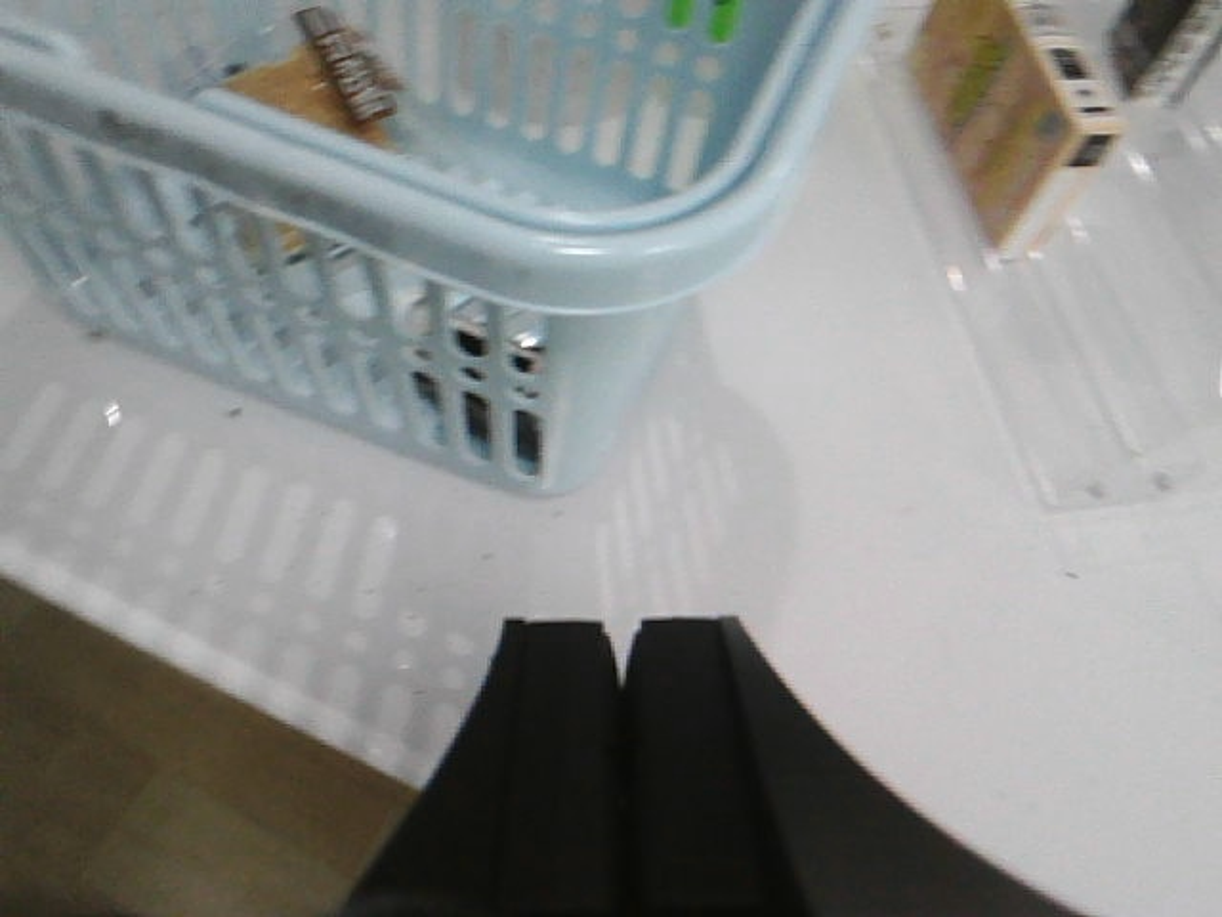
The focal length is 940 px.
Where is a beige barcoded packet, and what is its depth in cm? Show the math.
Pixel: (1016, 96)
Opposite edges: (943, 146), (1099, 73)
Apparent size = sqrt((1099 - 943)**2 + (146 - 73)**2) = 172 px
Physical size ~ 8.9 cm
Depth = focal length * physical size / apparent size = 940 * 8.9 / 172 = 48.6 cm
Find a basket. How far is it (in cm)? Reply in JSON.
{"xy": [541, 123], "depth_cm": 46.0}
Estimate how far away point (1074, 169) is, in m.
0.424
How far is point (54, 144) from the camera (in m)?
0.281
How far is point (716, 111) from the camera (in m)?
0.406
